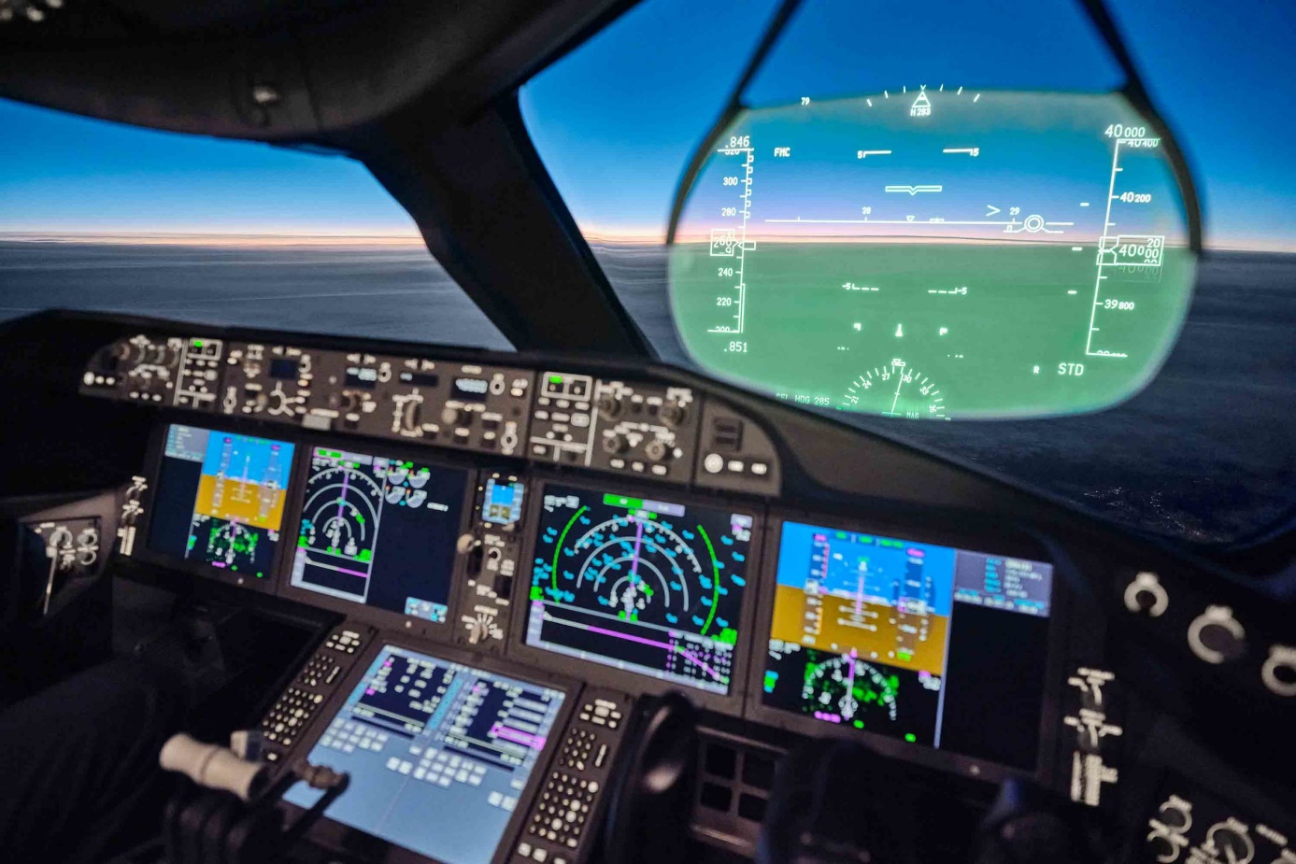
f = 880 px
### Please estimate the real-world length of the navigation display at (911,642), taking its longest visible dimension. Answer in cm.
30.3 cm

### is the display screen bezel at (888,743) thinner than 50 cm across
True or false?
True

